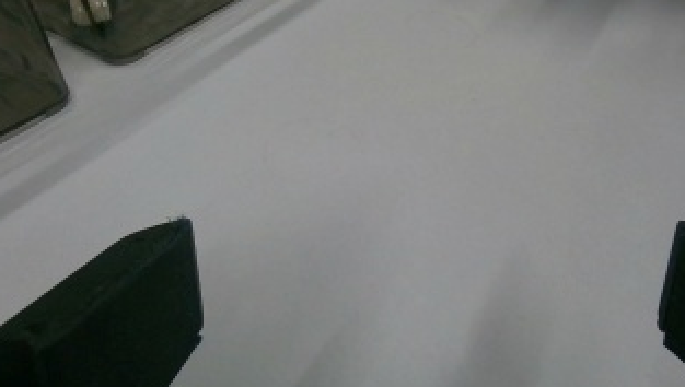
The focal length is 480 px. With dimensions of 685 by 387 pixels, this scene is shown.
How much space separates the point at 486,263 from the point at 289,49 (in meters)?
0.142

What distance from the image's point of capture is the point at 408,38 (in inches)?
9.86

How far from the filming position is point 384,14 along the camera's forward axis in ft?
0.871

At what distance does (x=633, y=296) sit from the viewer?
154 mm

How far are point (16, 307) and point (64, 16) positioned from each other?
13.0cm

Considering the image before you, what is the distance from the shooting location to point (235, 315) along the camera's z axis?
5.61 inches

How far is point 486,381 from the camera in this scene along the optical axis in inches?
5.22

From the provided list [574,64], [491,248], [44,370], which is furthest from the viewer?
[574,64]

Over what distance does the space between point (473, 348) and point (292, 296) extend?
2.27 inches

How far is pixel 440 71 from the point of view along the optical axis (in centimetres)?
23.3

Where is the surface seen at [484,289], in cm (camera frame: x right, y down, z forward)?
(4.7, 3.2, 15.3)

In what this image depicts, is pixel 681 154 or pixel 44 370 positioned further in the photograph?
pixel 681 154

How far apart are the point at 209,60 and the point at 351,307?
13.9 cm

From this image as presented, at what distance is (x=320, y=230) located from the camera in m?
0.165

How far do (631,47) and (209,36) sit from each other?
0.773ft

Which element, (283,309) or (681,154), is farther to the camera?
(681,154)

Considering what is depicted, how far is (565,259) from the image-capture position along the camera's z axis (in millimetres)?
163

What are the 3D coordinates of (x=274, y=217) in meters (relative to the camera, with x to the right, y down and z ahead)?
(-0.023, 0.008, 0.168)

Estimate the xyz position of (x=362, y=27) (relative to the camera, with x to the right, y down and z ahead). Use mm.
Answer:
(11, -88, 254)

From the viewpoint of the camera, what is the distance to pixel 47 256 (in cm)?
15.2

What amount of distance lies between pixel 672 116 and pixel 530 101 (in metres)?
0.075

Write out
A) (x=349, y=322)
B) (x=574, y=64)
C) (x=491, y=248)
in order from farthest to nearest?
(x=574, y=64), (x=491, y=248), (x=349, y=322)
